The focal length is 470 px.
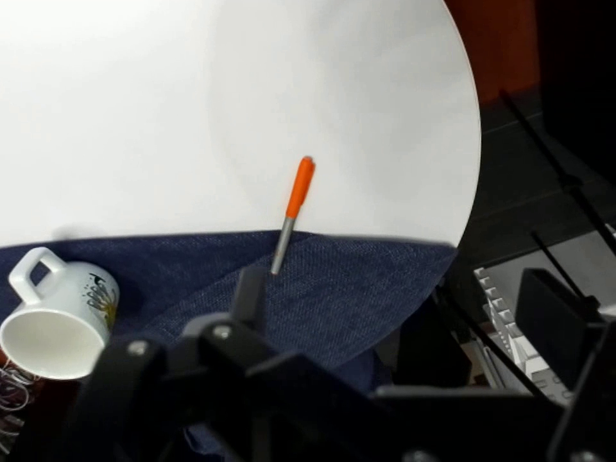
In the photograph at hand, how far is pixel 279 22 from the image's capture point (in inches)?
15.08

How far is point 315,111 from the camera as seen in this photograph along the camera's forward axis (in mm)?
427

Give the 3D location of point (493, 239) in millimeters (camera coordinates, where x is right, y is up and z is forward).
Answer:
(592, -28, 1513)

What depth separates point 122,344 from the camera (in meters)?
0.106

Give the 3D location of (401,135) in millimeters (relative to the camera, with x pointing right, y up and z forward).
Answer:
(88, 91, 448)

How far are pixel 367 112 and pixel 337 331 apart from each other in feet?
0.922

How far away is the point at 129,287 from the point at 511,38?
125.0 centimetres

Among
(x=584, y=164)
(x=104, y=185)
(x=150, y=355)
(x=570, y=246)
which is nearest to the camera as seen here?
(x=150, y=355)

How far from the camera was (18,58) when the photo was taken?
1.250ft

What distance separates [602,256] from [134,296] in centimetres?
138.4

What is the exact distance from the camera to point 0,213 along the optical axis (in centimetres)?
45.4

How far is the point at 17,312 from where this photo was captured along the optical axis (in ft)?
1.333

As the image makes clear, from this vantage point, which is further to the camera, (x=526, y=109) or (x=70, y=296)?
(x=526, y=109)

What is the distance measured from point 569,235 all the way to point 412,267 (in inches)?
47.97

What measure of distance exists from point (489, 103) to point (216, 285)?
3.793 ft

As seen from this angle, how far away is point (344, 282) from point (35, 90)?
1.167 feet

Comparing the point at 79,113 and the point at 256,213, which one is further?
the point at 256,213

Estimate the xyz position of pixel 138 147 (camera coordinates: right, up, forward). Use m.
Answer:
(-0.156, 0.077, 0.430)

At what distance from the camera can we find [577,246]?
4.780 ft

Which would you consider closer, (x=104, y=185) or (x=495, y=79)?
(x=104, y=185)

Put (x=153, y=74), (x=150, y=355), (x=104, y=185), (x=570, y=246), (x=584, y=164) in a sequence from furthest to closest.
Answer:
(x=570, y=246) → (x=584, y=164) → (x=104, y=185) → (x=153, y=74) → (x=150, y=355)

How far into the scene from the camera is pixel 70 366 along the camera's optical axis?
17.83 inches

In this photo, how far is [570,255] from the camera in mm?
1444
